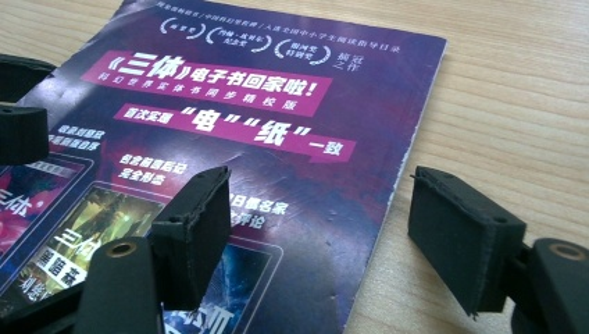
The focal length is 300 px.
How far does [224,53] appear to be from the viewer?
158mm

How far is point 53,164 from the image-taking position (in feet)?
0.444

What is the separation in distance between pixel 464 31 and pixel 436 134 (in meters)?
0.068

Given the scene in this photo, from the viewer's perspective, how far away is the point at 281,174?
4.54 inches

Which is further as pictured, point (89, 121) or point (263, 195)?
point (89, 121)

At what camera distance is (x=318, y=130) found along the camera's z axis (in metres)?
0.123

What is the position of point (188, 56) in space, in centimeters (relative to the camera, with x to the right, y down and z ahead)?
(-5.6, -5.9, 16.1)

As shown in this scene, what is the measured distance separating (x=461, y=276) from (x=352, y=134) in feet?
0.217

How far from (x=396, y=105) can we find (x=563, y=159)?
0.062m

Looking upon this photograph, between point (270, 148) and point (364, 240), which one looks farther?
point (270, 148)

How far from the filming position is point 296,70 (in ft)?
0.469

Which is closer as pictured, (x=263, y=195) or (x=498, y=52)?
(x=263, y=195)

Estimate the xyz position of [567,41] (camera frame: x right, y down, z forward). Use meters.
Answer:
(0.125, -0.057, 0.138)

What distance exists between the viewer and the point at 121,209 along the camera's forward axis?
118 millimetres

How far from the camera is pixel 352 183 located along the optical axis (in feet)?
0.359

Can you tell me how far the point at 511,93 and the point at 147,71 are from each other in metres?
0.174

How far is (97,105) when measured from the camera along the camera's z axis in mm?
152

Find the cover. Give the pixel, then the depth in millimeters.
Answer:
(264,125), 129 millimeters
